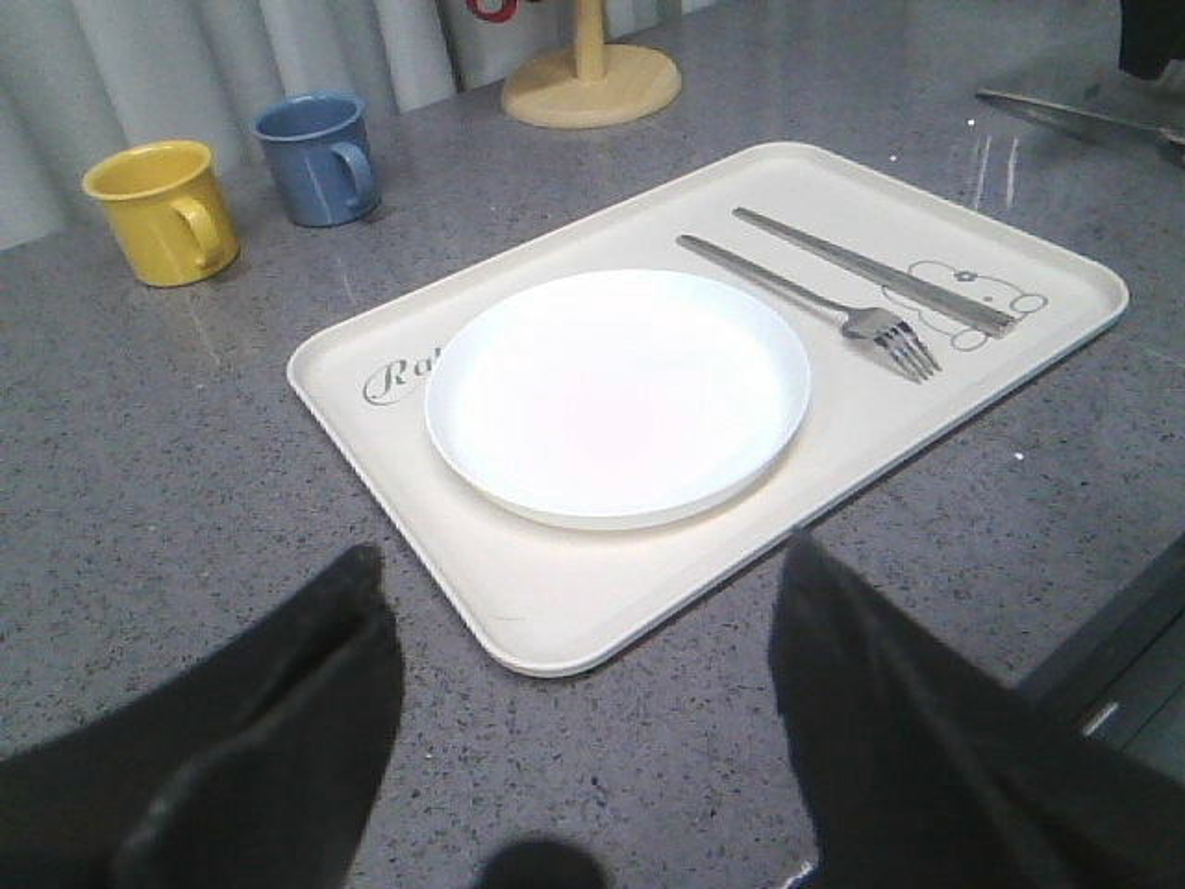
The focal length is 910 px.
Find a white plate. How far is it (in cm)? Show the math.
Position in the image: (606, 399)
Edge pixels: (425, 418), (807, 380)
Span in the image = sqrt((807 - 425)^2 + (418 - 380)^2) = 384 px
Real span: about 18.0 cm
Distance from the camera = focal length * real span / span in the image = 910 * 18.0 / 384 = 42.7 cm
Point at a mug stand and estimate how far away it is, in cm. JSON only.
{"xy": [589, 84], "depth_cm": 75.9}
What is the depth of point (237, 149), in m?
0.729
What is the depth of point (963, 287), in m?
0.494
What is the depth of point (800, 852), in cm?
28.1
